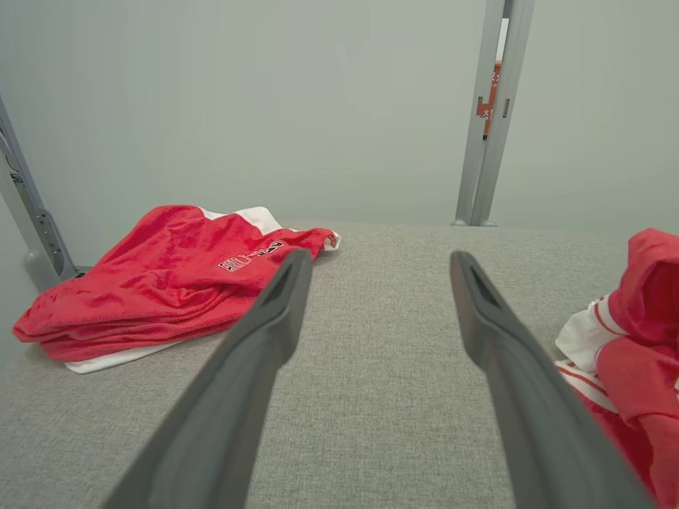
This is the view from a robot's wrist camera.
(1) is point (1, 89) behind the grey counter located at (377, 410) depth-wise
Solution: yes
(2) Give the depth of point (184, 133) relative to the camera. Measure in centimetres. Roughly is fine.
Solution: Depth: 72 cm.
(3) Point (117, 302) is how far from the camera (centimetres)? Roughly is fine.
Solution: About 27 cm from the camera.
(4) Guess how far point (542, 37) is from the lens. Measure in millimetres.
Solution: Estimated at 558 mm.
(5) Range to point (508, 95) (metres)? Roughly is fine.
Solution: That's 0.61 m.
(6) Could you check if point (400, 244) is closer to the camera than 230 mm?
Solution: no
